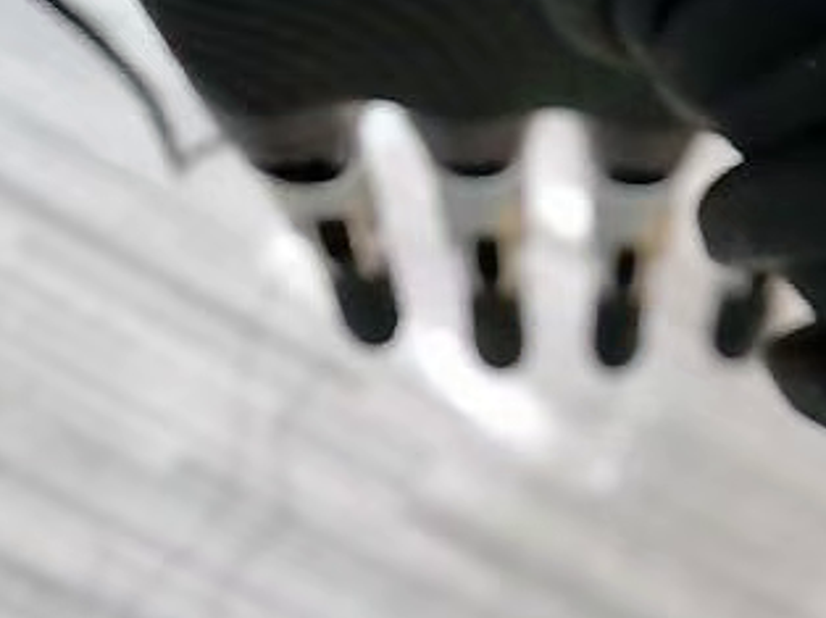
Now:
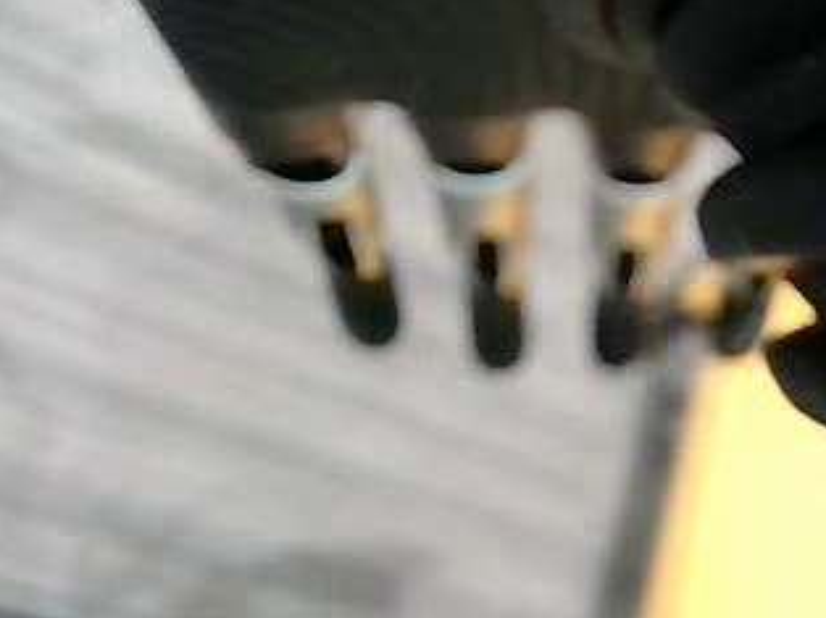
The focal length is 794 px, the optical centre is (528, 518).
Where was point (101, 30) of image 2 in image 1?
[423, 428]
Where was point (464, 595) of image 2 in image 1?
out of view
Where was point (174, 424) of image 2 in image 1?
out of view
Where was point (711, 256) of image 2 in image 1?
on the gripper
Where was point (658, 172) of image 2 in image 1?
on the gripper
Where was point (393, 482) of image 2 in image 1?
out of view
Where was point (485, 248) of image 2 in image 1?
on the gripper
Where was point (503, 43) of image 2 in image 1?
on the gripper
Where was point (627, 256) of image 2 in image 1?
on the gripper
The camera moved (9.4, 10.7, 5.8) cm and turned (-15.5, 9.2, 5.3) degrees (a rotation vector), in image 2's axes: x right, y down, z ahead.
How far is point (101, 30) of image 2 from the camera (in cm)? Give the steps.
Same point in image 1: (423, 428)
Lens distortion: small
Corrected for the turn = (423, 428) rotated by (15.5, -9.2, -5.3) degrees = (257, 208)
Shift in y = 208 − 30 = 178 px
Pixels from centre = 208 − 518 = -310 px
Depth = (focal length × move down − pixels from centre × move ahead) / shift = (794 × 10.7 − (-310) × 5.8) / 178 = (8495.8 − (-1798)) / 178 = 10293.8 / 178 = 57.8 cm
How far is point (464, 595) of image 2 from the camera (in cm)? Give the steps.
Same point in image 1: out of view, so can't triangulate
Depth ≈ 64.4 cm
